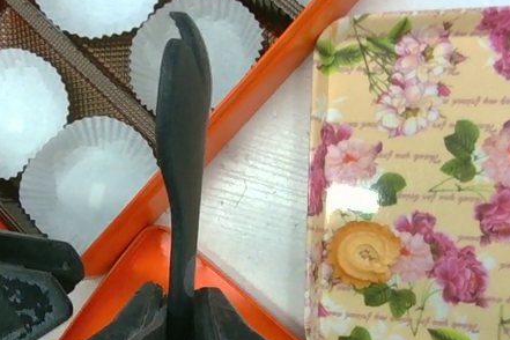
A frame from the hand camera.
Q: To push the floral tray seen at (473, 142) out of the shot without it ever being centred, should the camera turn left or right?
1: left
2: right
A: 1
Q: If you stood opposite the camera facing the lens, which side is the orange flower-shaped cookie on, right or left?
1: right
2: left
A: 2
